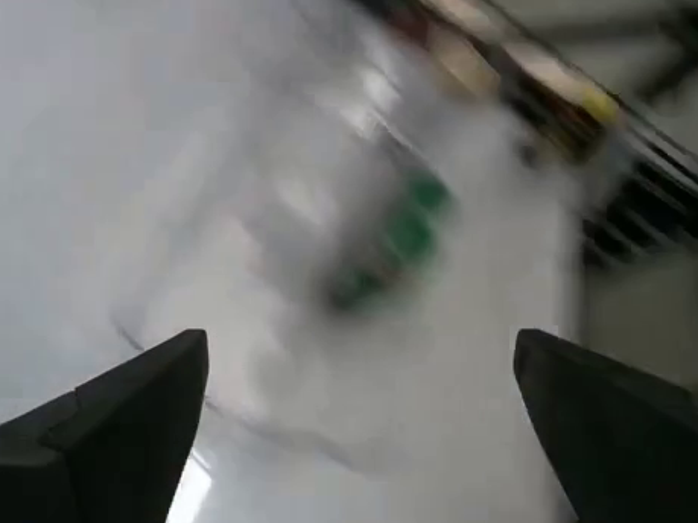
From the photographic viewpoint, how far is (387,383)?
41.0 cm

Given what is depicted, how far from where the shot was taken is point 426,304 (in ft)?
1.527

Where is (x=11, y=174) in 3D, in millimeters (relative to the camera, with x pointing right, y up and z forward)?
(-241, 63, 336)

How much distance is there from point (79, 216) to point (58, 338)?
9.2cm

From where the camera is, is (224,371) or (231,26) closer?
(224,371)

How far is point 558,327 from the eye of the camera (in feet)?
1.773

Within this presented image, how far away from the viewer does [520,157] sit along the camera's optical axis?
64.5 cm

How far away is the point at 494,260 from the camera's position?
1.763 feet

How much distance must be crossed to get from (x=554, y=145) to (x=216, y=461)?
0.545m

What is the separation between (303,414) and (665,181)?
0.703 meters

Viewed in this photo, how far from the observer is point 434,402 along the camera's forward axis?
425 mm

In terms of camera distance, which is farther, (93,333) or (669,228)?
(669,228)

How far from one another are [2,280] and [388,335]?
29.3cm

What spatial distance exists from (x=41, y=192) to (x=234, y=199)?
145mm

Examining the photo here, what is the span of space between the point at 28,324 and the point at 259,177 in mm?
217

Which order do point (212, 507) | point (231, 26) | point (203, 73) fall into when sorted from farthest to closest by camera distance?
point (231, 26), point (203, 73), point (212, 507)

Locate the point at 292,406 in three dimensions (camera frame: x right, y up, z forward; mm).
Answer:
(-42, -108, 363)

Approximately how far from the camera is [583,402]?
8.6 centimetres

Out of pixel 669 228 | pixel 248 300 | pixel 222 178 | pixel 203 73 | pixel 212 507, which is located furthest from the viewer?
pixel 669 228

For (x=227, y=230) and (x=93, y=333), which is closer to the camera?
(x=93, y=333)

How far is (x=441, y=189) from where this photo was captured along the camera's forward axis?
37.1 cm

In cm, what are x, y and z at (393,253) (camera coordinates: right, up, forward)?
(2.9, 0.5, 33.2)

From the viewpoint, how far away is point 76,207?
1.141ft
